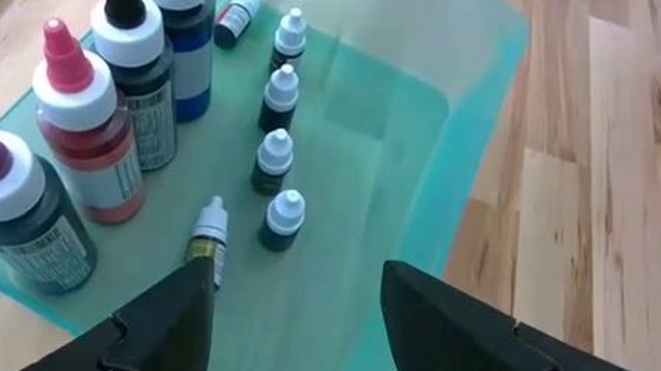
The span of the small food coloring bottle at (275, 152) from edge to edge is 18 mm.
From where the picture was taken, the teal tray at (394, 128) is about 298 mm away.
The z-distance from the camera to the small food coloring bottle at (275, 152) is 237 mm.
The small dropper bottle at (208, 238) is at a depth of 237 mm.
